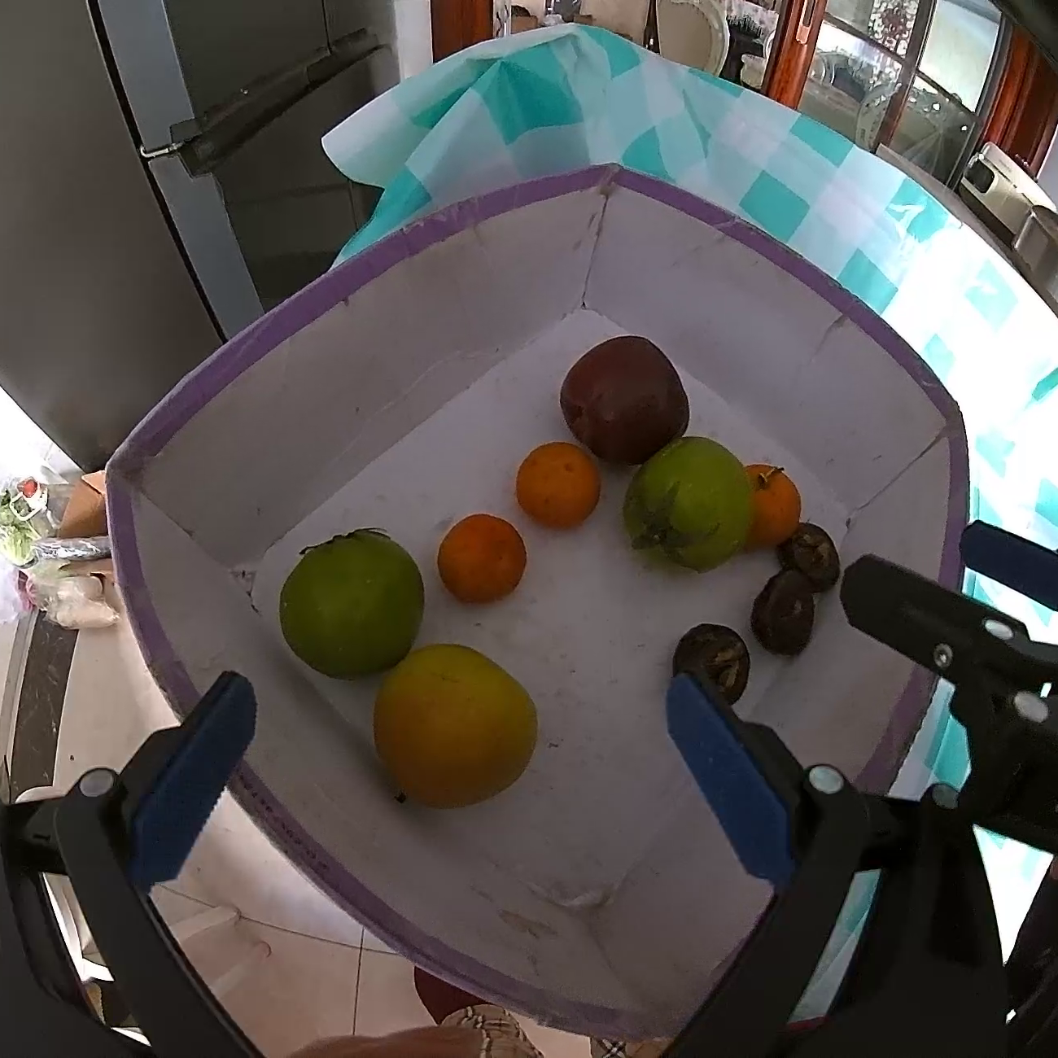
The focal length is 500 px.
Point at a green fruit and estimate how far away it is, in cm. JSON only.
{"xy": [351, 605], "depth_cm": 18.0}
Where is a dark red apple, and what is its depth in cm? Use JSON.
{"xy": [624, 400], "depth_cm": 22.1}
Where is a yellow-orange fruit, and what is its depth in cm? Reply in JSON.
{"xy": [455, 725], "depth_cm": 15.8}
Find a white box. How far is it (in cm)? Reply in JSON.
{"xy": [384, 391], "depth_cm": 23.5}
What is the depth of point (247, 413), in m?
0.174
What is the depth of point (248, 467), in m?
0.193
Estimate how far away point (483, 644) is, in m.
0.223
